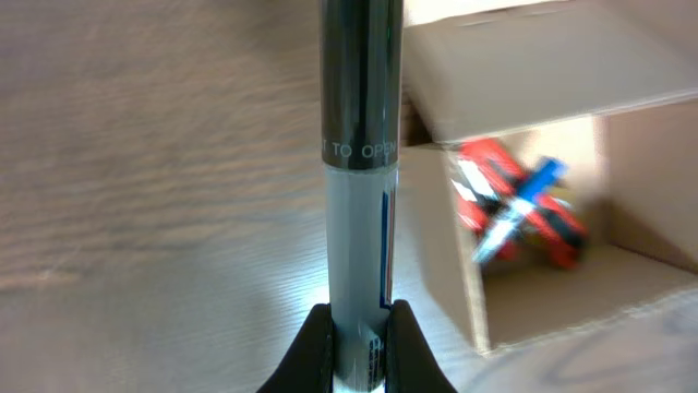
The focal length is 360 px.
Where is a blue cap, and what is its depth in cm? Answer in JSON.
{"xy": [551, 170], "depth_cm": 27.0}
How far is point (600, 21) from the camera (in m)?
0.279
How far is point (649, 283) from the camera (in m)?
0.263
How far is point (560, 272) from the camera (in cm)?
30.6
